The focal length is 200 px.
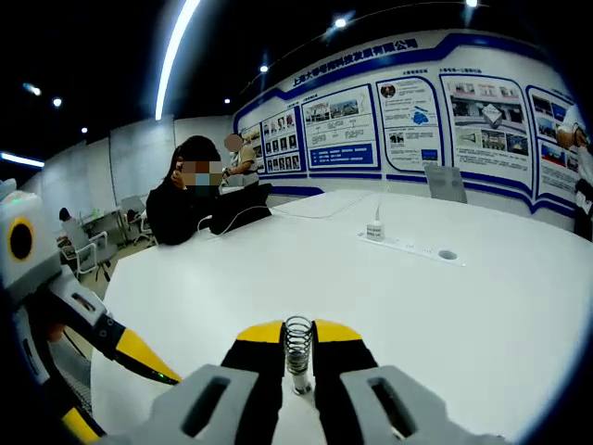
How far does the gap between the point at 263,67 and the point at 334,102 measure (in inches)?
51.01

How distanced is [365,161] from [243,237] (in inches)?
81.74

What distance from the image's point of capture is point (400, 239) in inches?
15.74

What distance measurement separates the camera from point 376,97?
1710 millimetres

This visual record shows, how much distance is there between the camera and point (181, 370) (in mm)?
138

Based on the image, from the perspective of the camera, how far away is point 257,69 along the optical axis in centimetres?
268.2

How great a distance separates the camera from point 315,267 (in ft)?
1.104

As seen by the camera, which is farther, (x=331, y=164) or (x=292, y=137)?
(x=292, y=137)

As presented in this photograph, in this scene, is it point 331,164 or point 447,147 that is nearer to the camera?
point 447,147

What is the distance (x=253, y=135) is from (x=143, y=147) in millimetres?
2598

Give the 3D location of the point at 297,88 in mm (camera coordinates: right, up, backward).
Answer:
(-35, 2182, -2449)

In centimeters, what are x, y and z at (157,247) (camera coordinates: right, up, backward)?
(-47.0, -6.1, -51.3)

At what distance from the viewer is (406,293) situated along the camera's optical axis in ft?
0.766

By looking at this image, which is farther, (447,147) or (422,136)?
(422,136)

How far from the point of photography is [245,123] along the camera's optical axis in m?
3.805

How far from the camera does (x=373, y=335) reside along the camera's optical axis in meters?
0.180

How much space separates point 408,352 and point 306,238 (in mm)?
349
